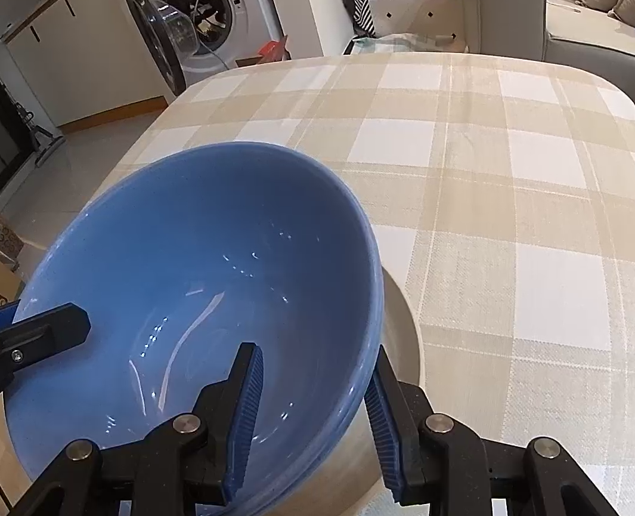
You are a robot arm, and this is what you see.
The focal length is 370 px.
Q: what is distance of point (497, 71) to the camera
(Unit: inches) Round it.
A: 15 inches
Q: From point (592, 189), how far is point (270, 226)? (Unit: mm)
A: 277 millimeters
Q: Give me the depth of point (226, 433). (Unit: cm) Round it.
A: 8 centimeters
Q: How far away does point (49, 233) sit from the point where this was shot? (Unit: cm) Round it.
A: 125 centimeters
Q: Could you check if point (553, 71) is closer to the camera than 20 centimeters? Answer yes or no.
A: no
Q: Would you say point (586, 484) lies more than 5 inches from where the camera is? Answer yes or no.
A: no
